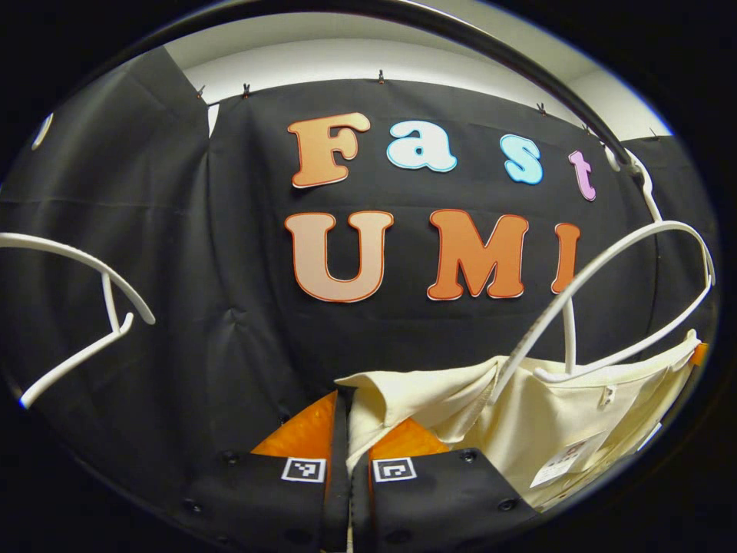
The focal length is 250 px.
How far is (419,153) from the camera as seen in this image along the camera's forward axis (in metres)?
0.693

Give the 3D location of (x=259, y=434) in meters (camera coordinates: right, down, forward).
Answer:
(-0.384, 0.661, 0.659)

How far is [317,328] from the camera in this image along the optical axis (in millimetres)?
787

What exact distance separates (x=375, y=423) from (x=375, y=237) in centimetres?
64.2

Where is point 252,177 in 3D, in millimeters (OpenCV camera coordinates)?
(-398, -398, 723)

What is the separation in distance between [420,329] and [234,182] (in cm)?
83.9

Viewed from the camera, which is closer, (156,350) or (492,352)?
(156,350)

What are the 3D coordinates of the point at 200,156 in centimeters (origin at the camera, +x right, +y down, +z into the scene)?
(-57.0, -48.1, 60.6)

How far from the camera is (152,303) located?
1.371 feet

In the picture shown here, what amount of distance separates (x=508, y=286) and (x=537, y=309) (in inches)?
6.88

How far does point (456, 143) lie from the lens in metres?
0.688

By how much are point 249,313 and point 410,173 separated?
742 mm

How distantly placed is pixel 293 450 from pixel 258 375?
0.832 metres

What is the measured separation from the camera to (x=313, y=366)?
0.824m

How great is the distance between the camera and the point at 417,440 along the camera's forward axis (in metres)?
0.087

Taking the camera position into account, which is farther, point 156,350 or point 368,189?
point 368,189

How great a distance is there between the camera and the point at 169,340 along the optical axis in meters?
0.455

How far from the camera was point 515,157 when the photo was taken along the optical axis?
2.162ft

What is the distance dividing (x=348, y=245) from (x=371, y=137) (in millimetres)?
427

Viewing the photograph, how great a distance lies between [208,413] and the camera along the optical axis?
498mm

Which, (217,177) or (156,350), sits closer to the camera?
(156,350)
